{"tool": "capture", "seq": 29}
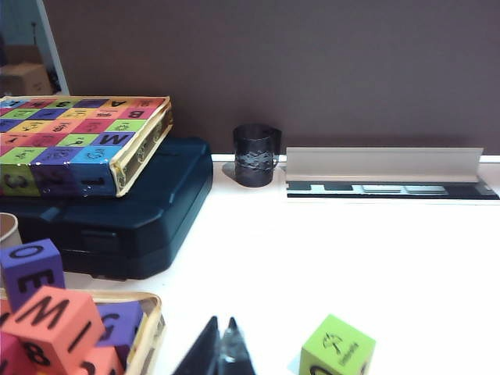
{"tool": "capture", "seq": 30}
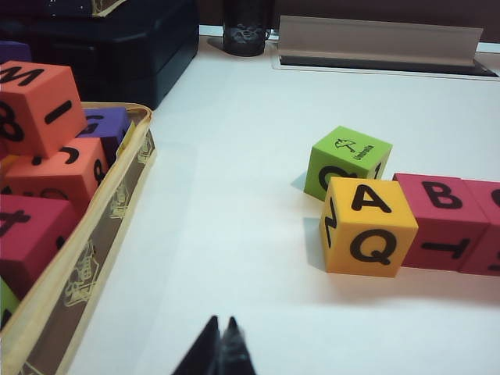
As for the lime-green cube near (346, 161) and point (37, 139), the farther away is the lime-green cube near (346, 161).
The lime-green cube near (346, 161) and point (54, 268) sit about 21 cm from each other.
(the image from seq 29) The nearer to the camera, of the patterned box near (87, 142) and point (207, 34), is the patterned box near (87, 142).
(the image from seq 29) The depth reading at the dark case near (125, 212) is 45 cm.
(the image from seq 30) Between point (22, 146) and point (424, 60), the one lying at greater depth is point (424, 60).
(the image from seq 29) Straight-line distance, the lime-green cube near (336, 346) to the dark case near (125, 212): 30 cm.
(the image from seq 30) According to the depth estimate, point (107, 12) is 44 cm from the camera.
